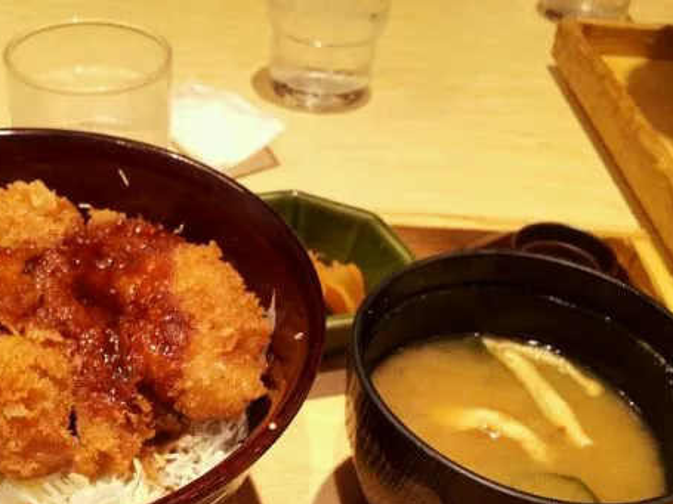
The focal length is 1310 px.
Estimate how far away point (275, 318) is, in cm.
41.3
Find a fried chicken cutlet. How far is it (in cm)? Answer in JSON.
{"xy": [5, 351], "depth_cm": 38.2}
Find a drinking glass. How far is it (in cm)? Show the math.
Pixel: (92, 79)
Endpoints: (6, 67), (169, 90)
Span in pixels = sqrt((169 - 6)^2 + (90 - 67)^2) = 165 px
Physical span: about 7.4 cm
Distance = focal length * physical span / span in pixels = 1310 * 7.4 / 165 = 58.8 cm
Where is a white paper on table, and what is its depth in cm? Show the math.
Pixel: (221, 127)
Endpoints: (170, 104), (272, 157)
Span in pixels = sqrt((272 - 170)^2 + (157 - 104)^2) = 115 px
Physical span: about 5.2 cm
Distance = focal length * physical span / span in pixels = 1310 * 5.2 / 115 = 59.2 cm
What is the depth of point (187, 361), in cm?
39.1
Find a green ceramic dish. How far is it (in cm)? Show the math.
Pixel: (342, 244)
Endpoints: (296, 191), (371, 287)
Span in pixels = sqrt((371 - 296)^2 + (287 - 191)^2) = 122 px
Physical span: about 4.8 cm
Distance = focal length * physical span / span in pixels = 1310 * 4.8 / 122 = 51.5 cm
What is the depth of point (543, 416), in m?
0.416
